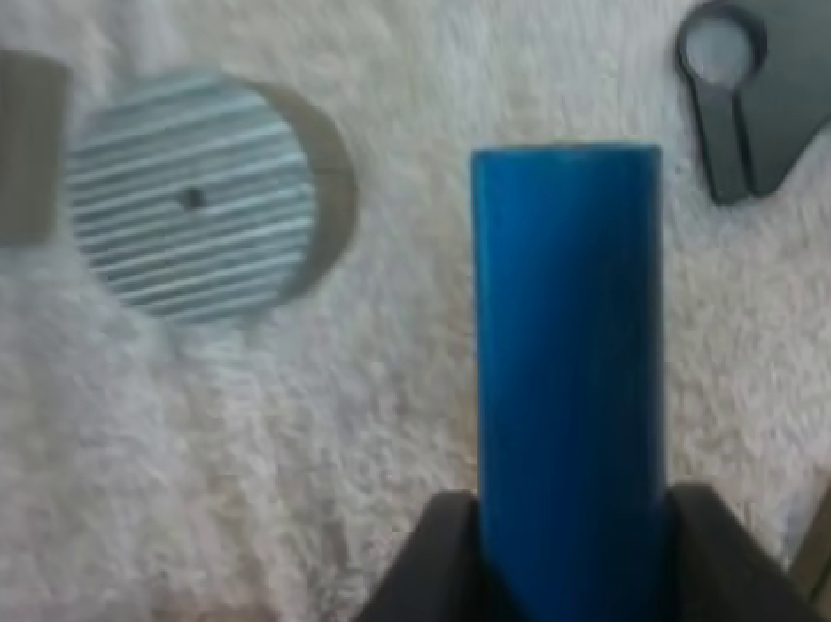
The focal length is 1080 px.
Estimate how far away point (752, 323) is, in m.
0.23
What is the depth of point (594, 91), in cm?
22.5
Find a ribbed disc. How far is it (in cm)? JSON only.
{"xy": [192, 188], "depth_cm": 20.9}
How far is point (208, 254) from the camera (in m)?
0.21
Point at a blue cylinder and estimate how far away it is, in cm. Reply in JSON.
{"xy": [566, 215], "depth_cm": 8.2}
